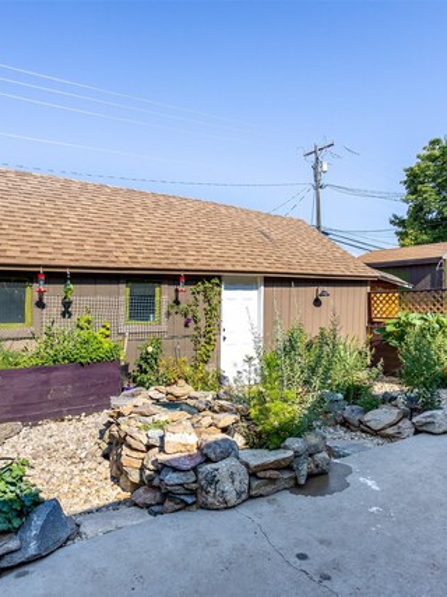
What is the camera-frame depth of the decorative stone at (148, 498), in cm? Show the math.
Opposite edges: (130, 496), (163, 497)
Actual size across the view ≈ 25.0 cm
Size in pixels = √((163 - 130)² + (497 - 496)²) = 33 px
Focal length ≈ 410 px
Distance from the camera = focal length × actual size / size in pixels = 410 × 25.0 / 33 = 310.6 cm
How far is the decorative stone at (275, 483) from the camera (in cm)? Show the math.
Opposite edges: (249, 486), (295, 478)
Actual size across the view ≈ 38.1 cm
Size in pixels = √((295 - 249)² + (486 - 478)²) = 47 px
Distance from the camera = focal length × actual size / size in pixels = 410 × 38.1 / 47 = 332.4 cm
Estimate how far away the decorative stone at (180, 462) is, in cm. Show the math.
Opposite edges: (157, 461), (204, 458)
Actual size across the view ≈ 36.5 cm
Size in pixels = √((204 - 157)² + (461 - 458)²) = 47 px
Distance from the camera = focal length × actual size / size in pixels = 410 × 36.5 / 47 = 318.4 cm
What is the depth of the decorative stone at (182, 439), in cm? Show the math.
Opposite edges: (163, 438), (198, 438)
Actual size across the view ≈ 28.1 cm
Size in pixels = 198 - 163 = 35 px
Distance from the camera = focal length × actual size / size in pixels = 410 × 28.1 / 35 = 329.2 cm
